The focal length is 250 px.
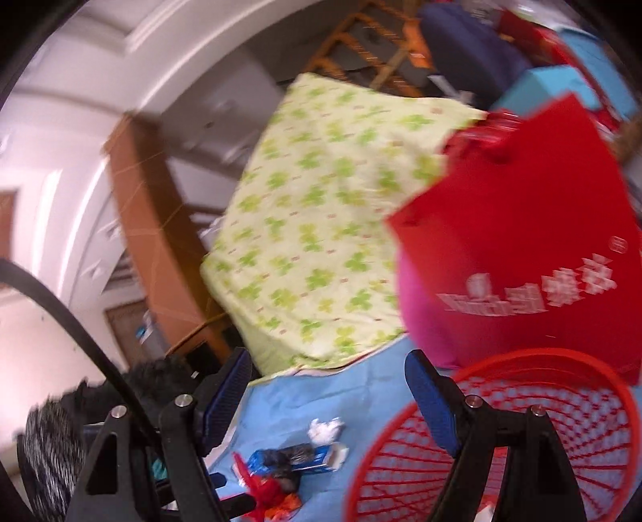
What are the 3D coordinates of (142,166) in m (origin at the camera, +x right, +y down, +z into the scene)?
(-1.225, -0.778, 1.161)

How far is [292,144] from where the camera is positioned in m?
1.125

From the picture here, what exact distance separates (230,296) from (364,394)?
0.895 meters

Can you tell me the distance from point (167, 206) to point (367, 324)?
1.368m

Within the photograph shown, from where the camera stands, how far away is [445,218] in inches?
8.70

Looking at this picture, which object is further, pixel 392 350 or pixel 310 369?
pixel 310 369

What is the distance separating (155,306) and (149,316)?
10.945 ft

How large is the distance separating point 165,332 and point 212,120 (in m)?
2.373

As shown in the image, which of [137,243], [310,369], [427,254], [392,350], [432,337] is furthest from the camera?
[137,243]

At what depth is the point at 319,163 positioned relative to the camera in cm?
109.0

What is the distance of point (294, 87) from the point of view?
3.524ft

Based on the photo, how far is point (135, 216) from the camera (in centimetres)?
117.3

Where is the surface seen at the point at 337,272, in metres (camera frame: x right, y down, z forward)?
(0.054, -0.046, 1.110)

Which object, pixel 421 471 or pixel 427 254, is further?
pixel 427 254

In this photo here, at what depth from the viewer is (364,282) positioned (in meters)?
1.052

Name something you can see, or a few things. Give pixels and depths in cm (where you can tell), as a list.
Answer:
- red mesh basket (588, 428)
- green clover-print quilt (321, 221): 111.5 cm

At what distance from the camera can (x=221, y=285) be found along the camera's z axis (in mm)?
1248

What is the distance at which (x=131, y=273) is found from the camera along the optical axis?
3545 mm
